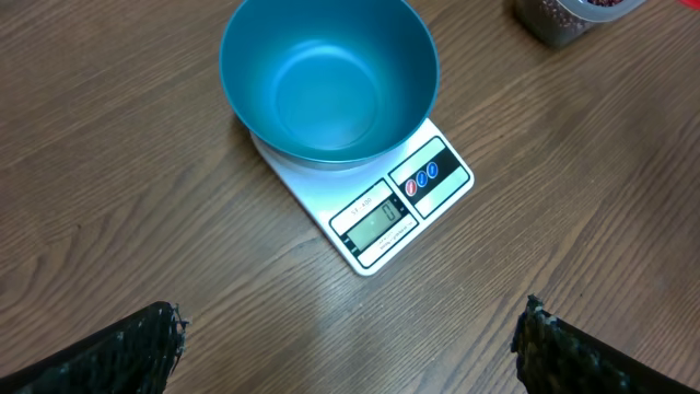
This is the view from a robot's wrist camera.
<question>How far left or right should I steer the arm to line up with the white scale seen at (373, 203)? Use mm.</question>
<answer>21mm to the right.</answer>
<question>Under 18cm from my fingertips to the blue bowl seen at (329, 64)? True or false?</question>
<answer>False.</answer>
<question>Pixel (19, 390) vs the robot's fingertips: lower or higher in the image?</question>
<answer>Lower.</answer>
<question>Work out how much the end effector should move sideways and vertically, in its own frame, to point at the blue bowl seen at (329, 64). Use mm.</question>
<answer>20mm to the left; 38mm up.</answer>
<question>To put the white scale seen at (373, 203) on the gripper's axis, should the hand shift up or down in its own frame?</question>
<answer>Down.</answer>
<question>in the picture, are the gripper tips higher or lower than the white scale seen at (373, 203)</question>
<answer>Lower.</answer>
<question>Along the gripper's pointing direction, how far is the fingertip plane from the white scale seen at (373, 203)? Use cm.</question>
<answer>About 22.1cm.</answer>
